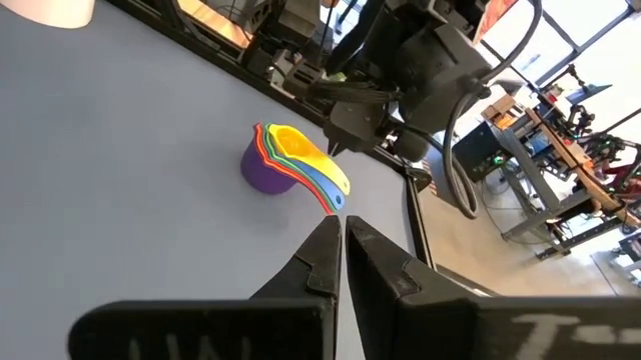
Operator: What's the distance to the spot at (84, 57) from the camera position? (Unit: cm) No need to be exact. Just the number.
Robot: 39
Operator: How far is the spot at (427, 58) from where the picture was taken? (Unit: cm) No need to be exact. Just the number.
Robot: 27
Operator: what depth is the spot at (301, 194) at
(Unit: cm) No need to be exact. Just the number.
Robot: 47
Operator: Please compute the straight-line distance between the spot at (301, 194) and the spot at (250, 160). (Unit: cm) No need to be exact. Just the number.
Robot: 10
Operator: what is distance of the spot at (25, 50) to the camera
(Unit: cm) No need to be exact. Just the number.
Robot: 35
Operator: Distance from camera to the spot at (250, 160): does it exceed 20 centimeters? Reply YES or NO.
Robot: YES
